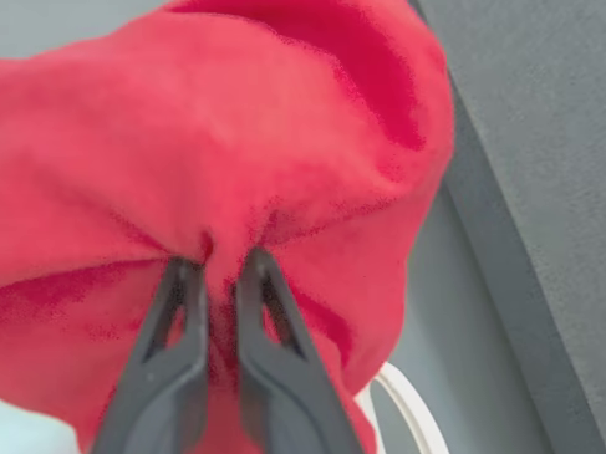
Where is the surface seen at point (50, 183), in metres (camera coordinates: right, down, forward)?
(-0.041, -0.007, 0.094)

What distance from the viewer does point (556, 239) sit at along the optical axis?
43.3 cm

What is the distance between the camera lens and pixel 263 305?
0.306ft

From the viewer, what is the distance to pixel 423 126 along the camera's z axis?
115 millimetres

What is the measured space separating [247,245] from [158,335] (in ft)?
0.07

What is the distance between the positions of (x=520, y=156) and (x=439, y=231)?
0.447 ft

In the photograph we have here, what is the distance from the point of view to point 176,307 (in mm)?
94

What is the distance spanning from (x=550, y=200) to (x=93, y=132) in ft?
1.28

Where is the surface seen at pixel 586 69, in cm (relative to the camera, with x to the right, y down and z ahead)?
(17.1, -9.7, 40.0)

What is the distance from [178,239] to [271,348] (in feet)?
0.08

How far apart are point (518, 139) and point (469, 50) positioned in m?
0.08

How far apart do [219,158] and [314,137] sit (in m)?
0.02

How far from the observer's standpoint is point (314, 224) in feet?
0.36

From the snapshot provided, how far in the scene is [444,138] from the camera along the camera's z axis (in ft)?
0.39

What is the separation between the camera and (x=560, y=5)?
1.343 feet

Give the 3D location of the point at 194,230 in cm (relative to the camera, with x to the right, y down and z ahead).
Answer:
(-1.7, 0.1, 9.5)

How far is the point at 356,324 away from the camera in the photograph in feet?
0.40

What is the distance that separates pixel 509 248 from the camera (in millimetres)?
475
